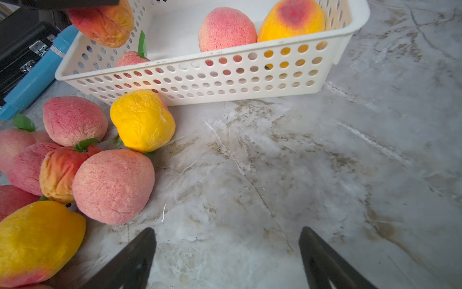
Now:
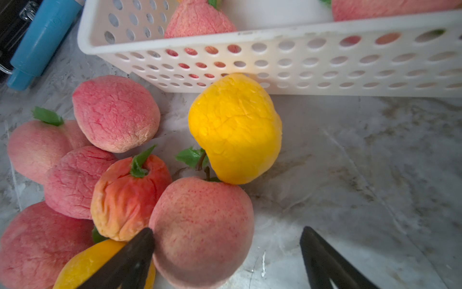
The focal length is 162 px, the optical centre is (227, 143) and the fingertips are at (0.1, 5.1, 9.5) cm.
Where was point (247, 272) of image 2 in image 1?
[152, 222]
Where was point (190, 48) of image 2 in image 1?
[118, 73]
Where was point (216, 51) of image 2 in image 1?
[133, 75]
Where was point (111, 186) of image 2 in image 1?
[56, 153]
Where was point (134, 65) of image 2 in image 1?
[90, 88]
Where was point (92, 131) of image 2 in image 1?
[52, 127]
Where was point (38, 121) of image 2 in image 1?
[16, 128]
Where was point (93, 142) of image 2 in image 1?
[52, 137]
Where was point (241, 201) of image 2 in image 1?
[137, 156]
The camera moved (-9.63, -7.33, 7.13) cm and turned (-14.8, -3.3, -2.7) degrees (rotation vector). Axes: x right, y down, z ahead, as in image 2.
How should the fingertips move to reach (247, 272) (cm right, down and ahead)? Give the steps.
Same point in image 1: (152, 222)
Lens distortion: small
Without the rotation = (152, 222) rotated by (14.8, 3.3, 2.7) degrees = (166, 171)
Shift in y = 171 - 272 = -101 px
Pixels from centre = 171 - 143 = 28 px
Depth = (focal length × move down - pixels from centre × move ahead) / shift = (162 × (-7.33) - 28 × 7.13) / (-101) = (-1187.46 - 199.64) / (-101) = -1387.1 / (-101) = 13.7 cm
Right of the camera ≈ 1.7 cm
Down from the camera ≈ 10.2 cm
From the fingertips = (right, down, depth) - fingertips = (1.7, 10.2, 13.7) - (0.1, 5.1, 9.5) = (1.6, 5.1, 4.2) cm
If I closed now, would that point be between the fingertips? no
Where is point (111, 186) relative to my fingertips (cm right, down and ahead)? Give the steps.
Same point in image 1: (56, 153)
Lens distortion: small
Without the rotation = (56, 153) rotated by (14.8, 3.3, 2.7) degrees = (72, 104)
Shift in y = 104 - 186 = -82 px
Pixels from centre = 104 - 143 = -39 px
Depth = (focal length × move down - pixels from centre × move ahead) / shift = (162 × (-7.33) - (-39) × 7.13) / (-82) = (-1187.46 - (-278.07)) / (-82) = -909.39 / (-82) = 11.1 cm
Right of the camera ≈ -7.9 cm
Down from the camera ≈ 2.8 cm
From the fingertips = (right, down, depth) - fingertips = (-7.9, 2.8, 11.1) - (0.1, 5.1, 9.5) = (-8.0, -2.3, 1.6) cm
If I closed now, would that point be between the fingertips? no
